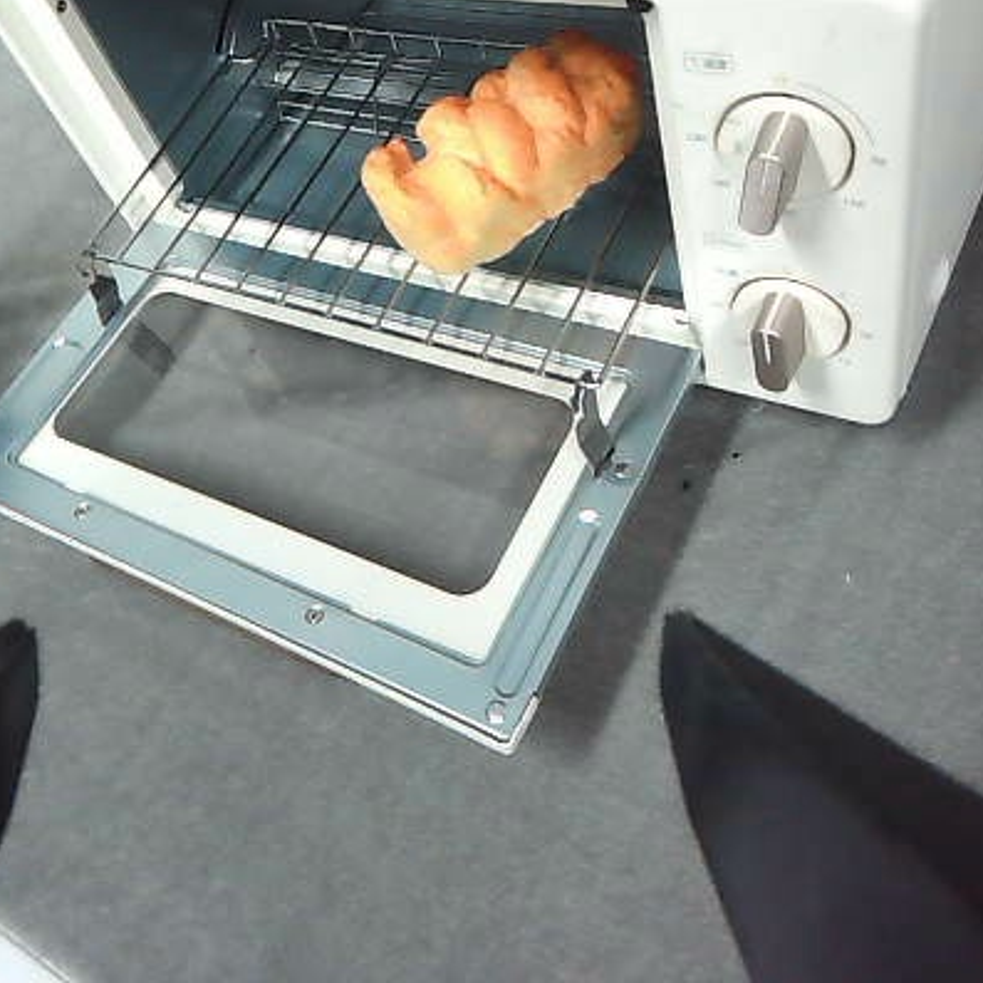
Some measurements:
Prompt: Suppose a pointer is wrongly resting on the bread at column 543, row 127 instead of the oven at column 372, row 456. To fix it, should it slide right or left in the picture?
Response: left

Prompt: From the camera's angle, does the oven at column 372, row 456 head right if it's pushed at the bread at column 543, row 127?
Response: yes

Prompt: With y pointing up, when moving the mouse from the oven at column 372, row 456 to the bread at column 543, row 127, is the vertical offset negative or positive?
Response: positive

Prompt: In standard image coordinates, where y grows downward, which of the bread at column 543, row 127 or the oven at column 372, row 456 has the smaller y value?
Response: the bread

